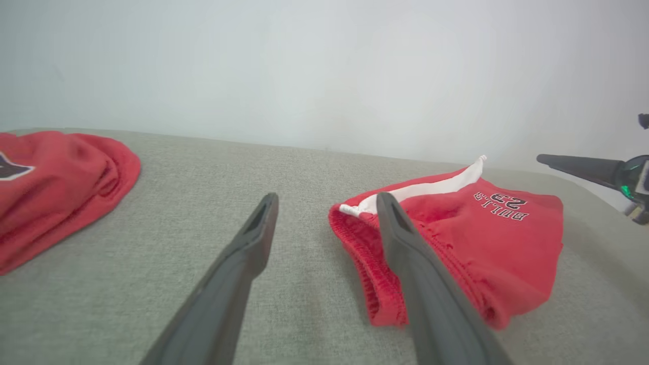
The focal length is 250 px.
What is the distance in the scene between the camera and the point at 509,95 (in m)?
0.563

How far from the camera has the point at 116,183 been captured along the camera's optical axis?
0.217m

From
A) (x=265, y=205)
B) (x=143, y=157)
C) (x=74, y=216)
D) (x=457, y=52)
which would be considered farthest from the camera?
(x=457, y=52)

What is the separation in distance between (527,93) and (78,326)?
0.817 m

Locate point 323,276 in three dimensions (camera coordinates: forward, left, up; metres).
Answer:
(0.191, 0.001, -0.063)

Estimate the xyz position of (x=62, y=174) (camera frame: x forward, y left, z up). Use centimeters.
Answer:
(15.5, 17.6, 1.3)

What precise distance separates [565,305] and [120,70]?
676mm

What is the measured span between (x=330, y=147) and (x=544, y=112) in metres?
0.556

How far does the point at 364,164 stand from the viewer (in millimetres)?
374

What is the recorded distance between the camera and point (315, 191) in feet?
0.916

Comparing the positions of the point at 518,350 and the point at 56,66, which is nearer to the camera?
the point at 518,350

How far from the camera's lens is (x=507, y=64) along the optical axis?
0.519 m

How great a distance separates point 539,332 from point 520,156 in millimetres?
643

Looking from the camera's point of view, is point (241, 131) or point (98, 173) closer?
point (98, 173)

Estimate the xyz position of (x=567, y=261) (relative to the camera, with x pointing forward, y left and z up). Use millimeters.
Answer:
(280, -285, -80)

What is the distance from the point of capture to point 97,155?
20.3 cm

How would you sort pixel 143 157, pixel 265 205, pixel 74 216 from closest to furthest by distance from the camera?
pixel 265 205, pixel 74 216, pixel 143 157

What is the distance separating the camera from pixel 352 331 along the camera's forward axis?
162 millimetres

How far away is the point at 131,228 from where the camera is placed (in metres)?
0.187

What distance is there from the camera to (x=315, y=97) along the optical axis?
48.7cm

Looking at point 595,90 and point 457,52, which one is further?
point 595,90

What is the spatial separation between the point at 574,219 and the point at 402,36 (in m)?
0.437

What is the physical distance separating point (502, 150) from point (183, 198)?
2.461ft
